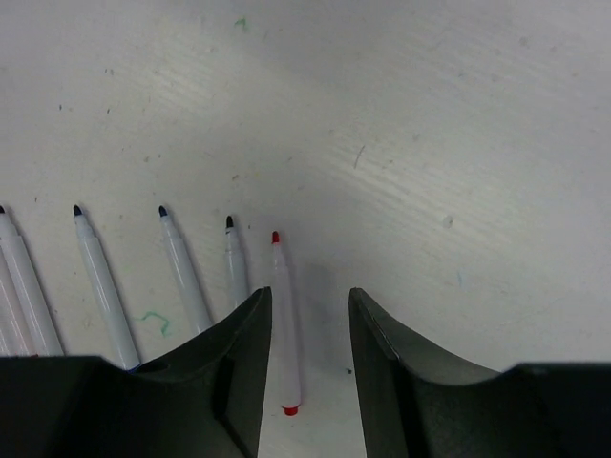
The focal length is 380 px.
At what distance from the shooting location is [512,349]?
0.580ft

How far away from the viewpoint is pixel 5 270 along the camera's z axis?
0.185 metres

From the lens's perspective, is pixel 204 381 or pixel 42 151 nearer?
pixel 204 381

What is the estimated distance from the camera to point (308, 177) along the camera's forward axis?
175mm

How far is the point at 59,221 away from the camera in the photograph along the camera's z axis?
0.184m

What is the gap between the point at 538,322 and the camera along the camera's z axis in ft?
0.573

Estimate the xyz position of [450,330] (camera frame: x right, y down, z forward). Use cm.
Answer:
(6.5, 4.5, 17.8)

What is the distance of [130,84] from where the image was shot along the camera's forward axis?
176 mm

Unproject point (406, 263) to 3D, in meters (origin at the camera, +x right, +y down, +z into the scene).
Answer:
(0.044, 0.013, 0.176)

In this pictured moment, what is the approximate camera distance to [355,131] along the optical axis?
0.563ft

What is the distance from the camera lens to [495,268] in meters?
0.173

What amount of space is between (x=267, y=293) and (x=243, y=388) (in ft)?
0.172

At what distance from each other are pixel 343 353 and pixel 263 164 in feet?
0.322

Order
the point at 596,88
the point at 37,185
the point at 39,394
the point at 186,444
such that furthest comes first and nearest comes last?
the point at 37,185 > the point at 596,88 > the point at 186,444 > the point at 39,394

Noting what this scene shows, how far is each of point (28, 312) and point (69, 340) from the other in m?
0.023

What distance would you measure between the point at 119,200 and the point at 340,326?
123 mm

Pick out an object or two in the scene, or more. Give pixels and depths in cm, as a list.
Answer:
- red-tipped pen (284,334): 18.3 cm

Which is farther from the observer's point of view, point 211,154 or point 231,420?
point 211,154
